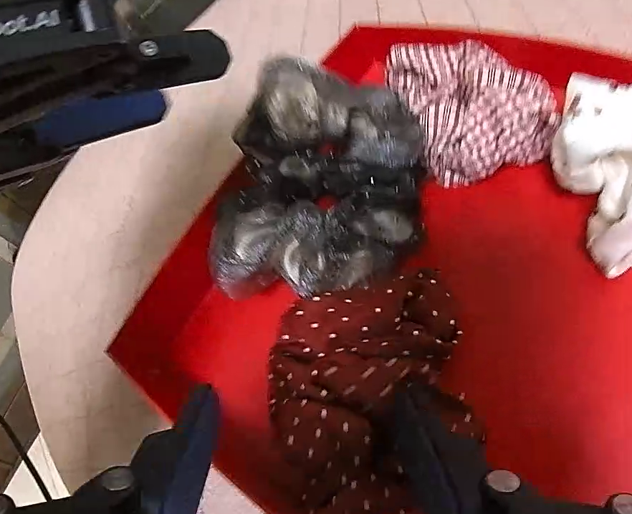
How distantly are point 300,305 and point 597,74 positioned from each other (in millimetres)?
180

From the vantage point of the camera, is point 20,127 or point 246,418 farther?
point 246,418

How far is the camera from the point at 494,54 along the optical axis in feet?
0.652

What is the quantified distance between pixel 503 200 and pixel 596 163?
0.166 ft

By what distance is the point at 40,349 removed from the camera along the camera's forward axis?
32.0 cm

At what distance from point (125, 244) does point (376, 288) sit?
0.738 ft

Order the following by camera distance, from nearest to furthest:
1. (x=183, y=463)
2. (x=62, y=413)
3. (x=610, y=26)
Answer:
1. (x=183, y=463)
2. (x=610, y=26)
3. (x=62, y=413)

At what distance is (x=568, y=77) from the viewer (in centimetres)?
18.4

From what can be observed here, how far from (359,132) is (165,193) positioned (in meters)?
0.191

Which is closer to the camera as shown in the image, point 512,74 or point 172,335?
point 512,74

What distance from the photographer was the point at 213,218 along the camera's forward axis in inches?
8.49

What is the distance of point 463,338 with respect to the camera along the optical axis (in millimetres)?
161

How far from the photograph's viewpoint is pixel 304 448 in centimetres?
13.6

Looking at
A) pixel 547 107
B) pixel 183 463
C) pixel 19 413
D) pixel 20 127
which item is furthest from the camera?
pixel 19 413

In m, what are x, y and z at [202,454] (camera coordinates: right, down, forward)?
(-0.026, 0.044, 0.090)

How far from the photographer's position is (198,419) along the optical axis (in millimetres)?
96

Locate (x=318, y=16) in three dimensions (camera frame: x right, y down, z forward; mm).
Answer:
(3, -218, 357)

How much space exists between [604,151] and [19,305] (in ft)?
1.675

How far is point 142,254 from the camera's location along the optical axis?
288 mm

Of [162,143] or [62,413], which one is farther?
[162,143]

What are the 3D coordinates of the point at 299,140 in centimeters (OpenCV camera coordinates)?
(-0.7, -5.1, 18.9)

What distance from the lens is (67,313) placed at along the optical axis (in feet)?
1.029

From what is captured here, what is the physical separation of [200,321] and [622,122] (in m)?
0.215
